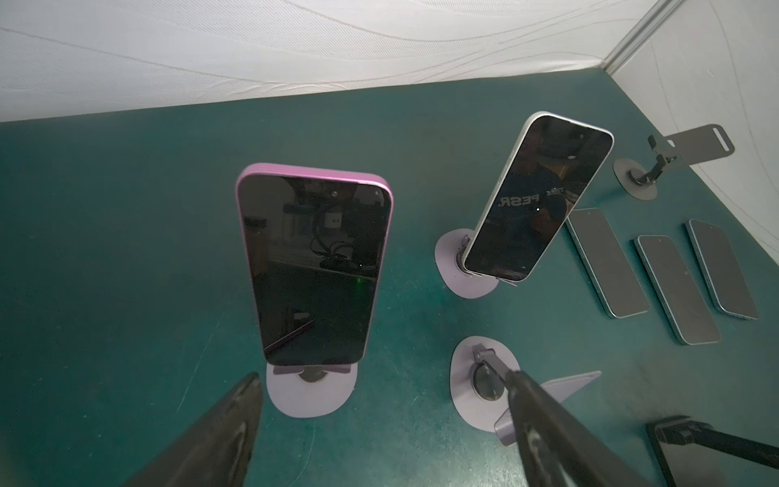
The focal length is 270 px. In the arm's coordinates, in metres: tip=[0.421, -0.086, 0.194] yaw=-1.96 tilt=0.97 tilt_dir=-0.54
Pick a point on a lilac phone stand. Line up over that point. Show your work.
Lilac phone stand: pixel (311, 393)
Spot straight below the gripper: (343, 387)
Error right in the picture: about -0.029 m
Error up in the picture: about -0.004 m
Picture right, in the arm's axes = (cos(yaw), sin(yaw)) = (cos(-1.96), sin(-1.96)) = (-0.379, -0.925)
Picture up, in the arm's axes = (-sin(yaw), cos(yaw)) = (0.925, -0.379)
Move = error right * picture right + error up * picture up = -0.029 * (-0.379, -0.925) + (-0.004) * (0.925, -0.379) = (0.007, 0.028) m
New position = tip + move = (0.421, -0.086) + (0.007, 0.028) = (0.428, -0.058) m
Length of the move = sqrt(0.007^2 + 0.028^2) = 0.029 m
Already lined up (within 0.02 m)? 0.029 >= 0.02, so no
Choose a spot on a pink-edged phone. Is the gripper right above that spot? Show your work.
Pink-edged phone: pixel (313, 266)
Spot straight below the gripper: (343, 387)
Error right in the picture: about -0.032 m
Error up in the picture: about 0.054 m
Picture right, in the arm's axes = (cos(yaw), sin(yaw)) = (cos(-1.96), sin(-1.96)) = (-0.379, -0.925)
Picture up, in the arm's axes = (-sin(yaw), cos(yaw)) = (0.925, -0.379)
Move = error right * picture right + error up * picture up = -0.032 * (-0.379, -0.925) + 0.054 * (0.925, -0.379) = (0.062, 0.009) m
New position = tip + move = (0.421, -0.086) + (0.062, 0.009) = (0.483, -0.077) m
Length of the move = sqrt(0.062^2 + 0.009^2) = 0.063 m
Lined up (within 0.02 m)? 0.063 >= 0.02, so no
